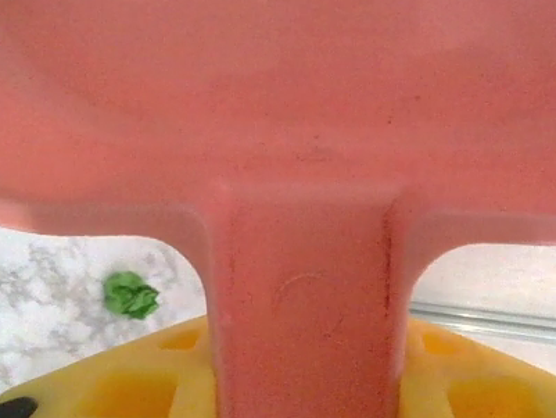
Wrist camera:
the point at (420, 361) z distance from camera: 3.0 in.
distance from camera to the point at (33, 275): 21.7 in.
larger camera distance the point at (216, 372) or the point at (122, 113): The point at (122, 113).
